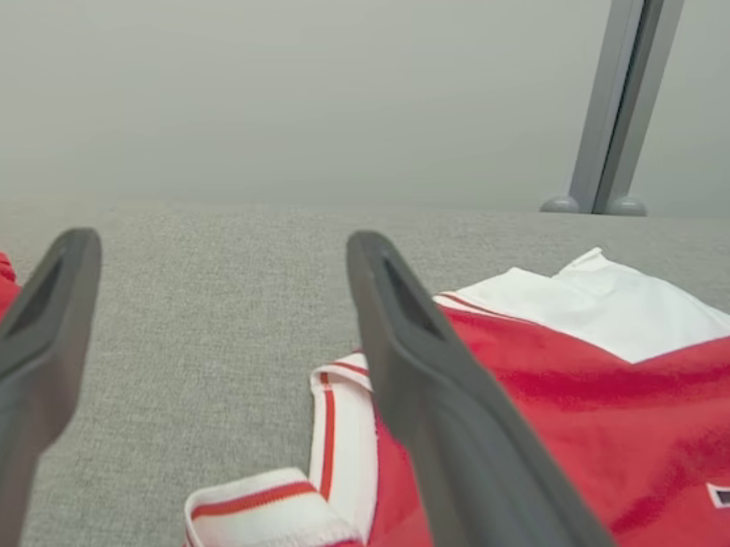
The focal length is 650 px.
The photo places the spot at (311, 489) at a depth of 187 mm.
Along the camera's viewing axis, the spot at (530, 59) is 675 mm out.
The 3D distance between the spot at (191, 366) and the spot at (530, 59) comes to 527 mm.
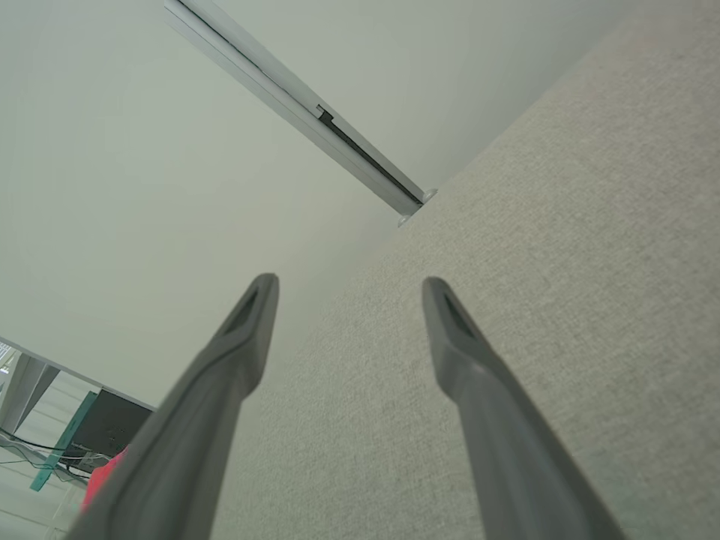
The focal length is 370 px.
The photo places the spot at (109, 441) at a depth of 1890 mm.
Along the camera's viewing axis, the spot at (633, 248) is 184 mm out.
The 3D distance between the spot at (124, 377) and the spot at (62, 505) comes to 2363 mm.
